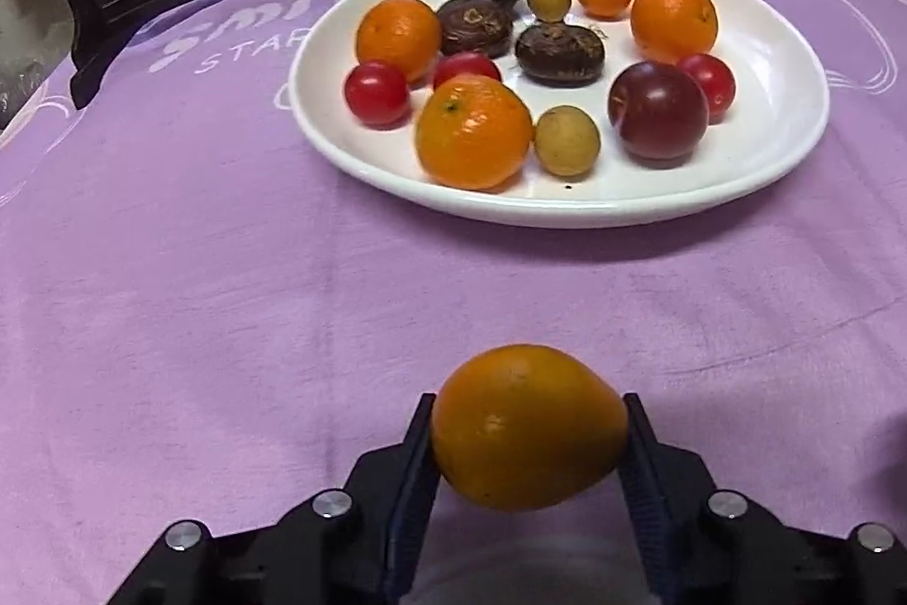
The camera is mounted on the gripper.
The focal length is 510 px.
Next, the distance between the orange at (528,427) and the plate at (776,118). (Unit: inches) A rough figure will do.
about 7 inches
How about the orange at (528,427), does it exceed 4 inches across? Answer yes or no.
no
For this image, determine the depth of the orange at (528,427). (Unit: inches) A rough figure will do.
about 4 inches
